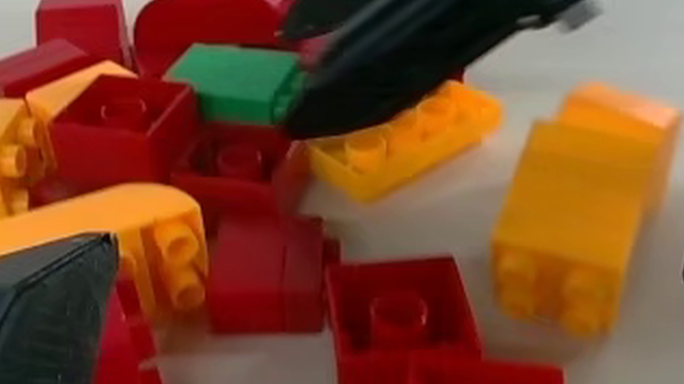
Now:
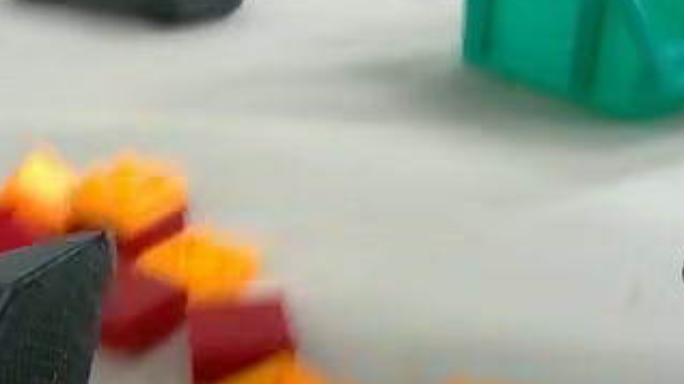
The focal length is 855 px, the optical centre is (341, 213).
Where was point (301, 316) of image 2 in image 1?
hidden
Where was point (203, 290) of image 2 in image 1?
hidden
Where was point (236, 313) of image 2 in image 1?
hidden
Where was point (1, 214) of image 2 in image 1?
out of view
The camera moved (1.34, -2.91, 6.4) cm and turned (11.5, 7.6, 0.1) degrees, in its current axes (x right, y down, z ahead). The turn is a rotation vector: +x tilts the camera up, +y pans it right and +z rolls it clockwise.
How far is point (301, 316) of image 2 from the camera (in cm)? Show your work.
Match in image 1: hidden, so can't triangulate
Estimated depth ≈ 29.7 cm
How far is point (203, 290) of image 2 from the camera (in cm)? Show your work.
Match in image 1: hidden, so can't triangulate
Estimated depth ≈ 28.6 cm
